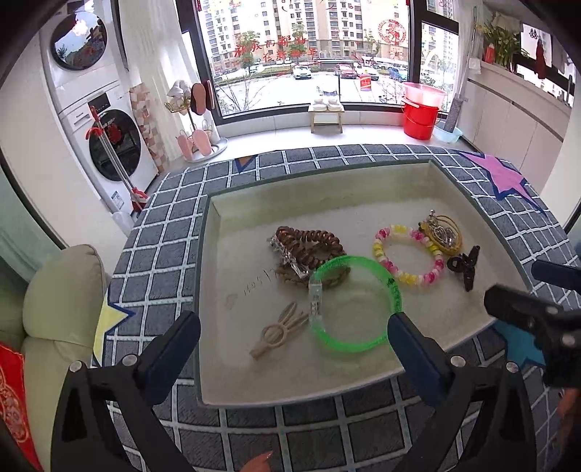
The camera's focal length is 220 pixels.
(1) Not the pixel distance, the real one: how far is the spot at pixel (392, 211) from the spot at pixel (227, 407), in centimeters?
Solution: It's about 23.7 centimeters.
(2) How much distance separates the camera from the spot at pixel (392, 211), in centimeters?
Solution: It's roughly 23.0 centimeters from the lens.
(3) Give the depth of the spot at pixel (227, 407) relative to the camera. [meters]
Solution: Somewhere near 0.104 meters.
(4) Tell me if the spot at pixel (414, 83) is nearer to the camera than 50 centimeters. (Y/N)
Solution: N
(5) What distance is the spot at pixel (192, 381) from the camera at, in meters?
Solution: Estimated at 0.143 meters.
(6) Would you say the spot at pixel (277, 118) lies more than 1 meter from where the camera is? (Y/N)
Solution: Y
